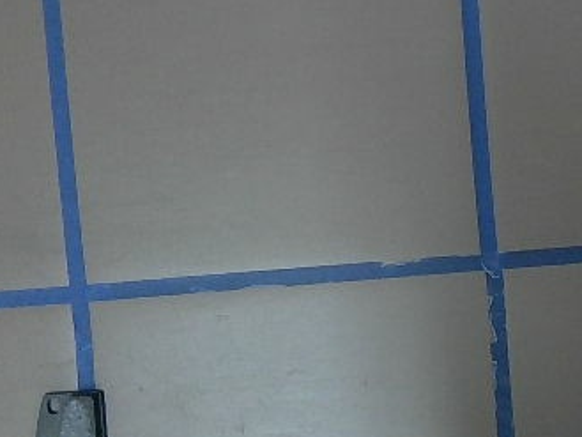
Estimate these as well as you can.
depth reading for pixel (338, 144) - 0.473 m.
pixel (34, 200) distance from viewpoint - 0.496 m.
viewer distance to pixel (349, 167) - 0.472 m.
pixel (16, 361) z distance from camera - 0.497 m.
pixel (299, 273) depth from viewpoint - 0.476 m.
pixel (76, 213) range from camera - 0.493 m.
